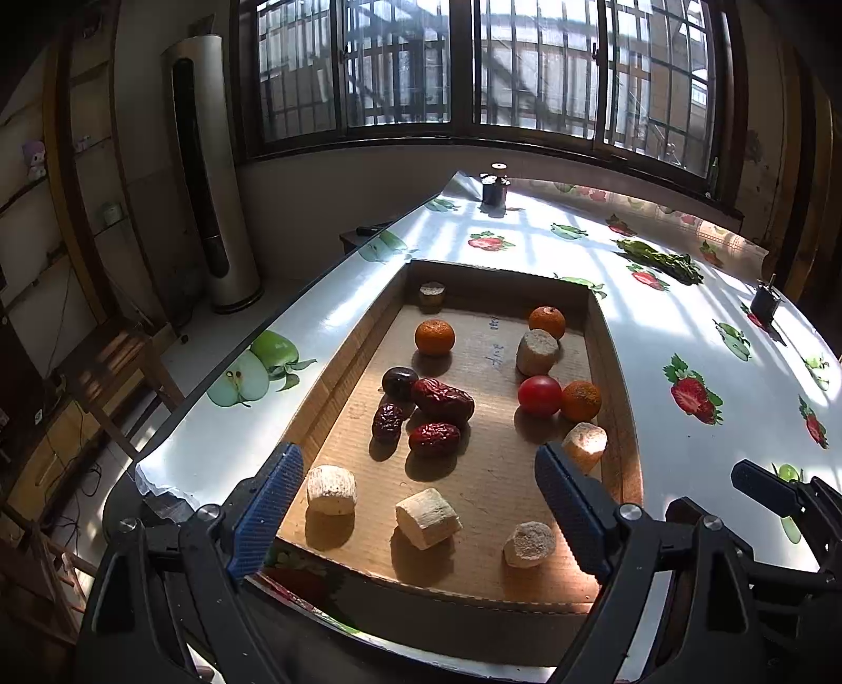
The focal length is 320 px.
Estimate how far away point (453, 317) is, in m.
0.322
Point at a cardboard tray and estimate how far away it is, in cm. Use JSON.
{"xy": [489, 485], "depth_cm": 18.5}
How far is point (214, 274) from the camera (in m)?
1.586
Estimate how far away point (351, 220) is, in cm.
154.8
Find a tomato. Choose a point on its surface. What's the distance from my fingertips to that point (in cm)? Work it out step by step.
Where the fingertips would meet: at (419, 438), depth ≈ 13.1 cm
Tomato: at (539, 393), depth ≈ 21.1 cm
Forward = object depth − fingertip depth = 21.1 − 13.1 = 8.0 cm
Right of the fingertips ≈ 8.3 cm
Down from the fingertips ≈ -0.8 cm
Straight-line distance = √(forward² + right² + down²) = √(8.0² + 8.3² + (-0.8)²) = 11.6 cm
